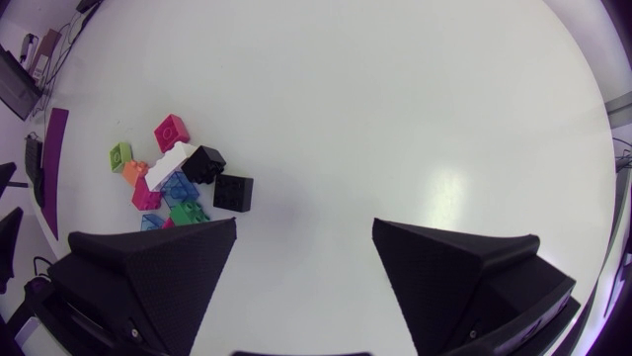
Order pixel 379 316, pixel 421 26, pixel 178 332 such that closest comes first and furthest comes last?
pixel 178 332, pixel 379 316, pixel 421 26

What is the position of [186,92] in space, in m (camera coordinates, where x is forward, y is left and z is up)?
(0.234, 0.147, 0.089)

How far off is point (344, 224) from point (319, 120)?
10.0 cm

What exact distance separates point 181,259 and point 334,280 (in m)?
0.167

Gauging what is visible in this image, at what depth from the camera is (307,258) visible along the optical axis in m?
0.199

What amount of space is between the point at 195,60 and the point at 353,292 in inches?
12.57

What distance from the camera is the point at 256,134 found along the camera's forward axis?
21.6 centimetres

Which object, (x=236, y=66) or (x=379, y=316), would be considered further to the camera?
(x=236, y=66)

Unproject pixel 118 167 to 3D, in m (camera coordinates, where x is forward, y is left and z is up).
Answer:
(0.217, 0.248, -0.001)

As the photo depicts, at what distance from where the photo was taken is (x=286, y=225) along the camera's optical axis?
0.670 ft

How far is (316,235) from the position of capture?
200mm

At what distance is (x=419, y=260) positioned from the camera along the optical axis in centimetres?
7.0

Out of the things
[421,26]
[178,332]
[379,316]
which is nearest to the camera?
[178,332]

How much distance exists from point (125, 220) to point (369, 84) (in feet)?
1.163

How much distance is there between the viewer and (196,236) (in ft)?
0.239

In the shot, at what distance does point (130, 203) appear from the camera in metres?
0.234

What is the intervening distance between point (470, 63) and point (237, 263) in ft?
1.125

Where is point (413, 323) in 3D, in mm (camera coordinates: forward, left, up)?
(67, -43, -64)

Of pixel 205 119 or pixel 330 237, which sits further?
pixel 205 119

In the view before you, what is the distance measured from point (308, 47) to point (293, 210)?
16.8cm

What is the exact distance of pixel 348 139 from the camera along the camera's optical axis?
0.204 metres

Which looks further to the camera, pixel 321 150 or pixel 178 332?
pixel 321 150

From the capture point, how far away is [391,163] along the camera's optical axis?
0.197m
